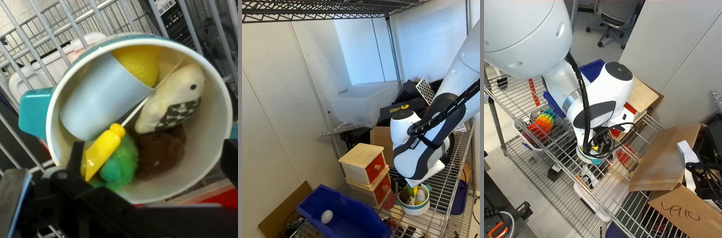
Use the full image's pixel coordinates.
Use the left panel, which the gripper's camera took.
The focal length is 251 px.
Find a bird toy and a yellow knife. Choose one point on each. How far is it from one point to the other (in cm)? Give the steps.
Bird toy: at (171, 99), depth ≈ 16.9 cm
Yellow knife: at (105, 149), depth ≈ 17.5 cm
Gap in the image plane ≈ 5.6 cm
Depth gap = 17.5 - 16.9 = 0.6 cm
Total distance = √(gap in the image plane² + depth gap²) = √(5.6² + 0.6²) = 5.6 cm
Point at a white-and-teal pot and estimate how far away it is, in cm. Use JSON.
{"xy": [205, 148], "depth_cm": 19.5}
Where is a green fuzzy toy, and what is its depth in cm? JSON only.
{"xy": [121, 162], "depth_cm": 19.1}
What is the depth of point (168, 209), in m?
0.10
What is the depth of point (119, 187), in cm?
19.6
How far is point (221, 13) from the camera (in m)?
0.65
